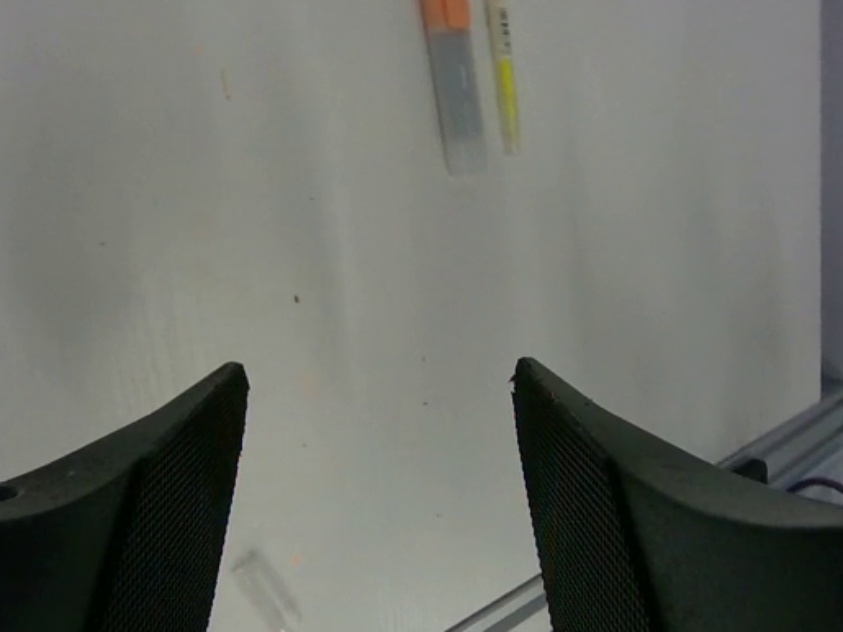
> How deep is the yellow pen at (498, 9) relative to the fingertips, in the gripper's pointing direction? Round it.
about 0.26 m
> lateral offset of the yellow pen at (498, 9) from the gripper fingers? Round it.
right: 0.06 m
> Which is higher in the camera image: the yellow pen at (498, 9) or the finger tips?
the yellow pen at (498, 9)
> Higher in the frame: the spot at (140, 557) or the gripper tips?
the gripper tips
